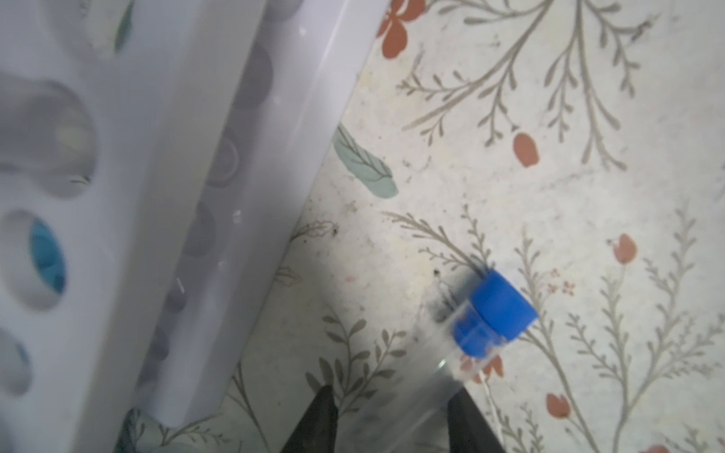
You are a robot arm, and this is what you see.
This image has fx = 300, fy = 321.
camera-to-spot at column 346, row 143 distance (cm): 9
more remote of the spot at column 537, row 46 and the spot at column 225, row 427: spot at column 225, row 427
the spot at column 599, row 135 range from camera (cm): 7
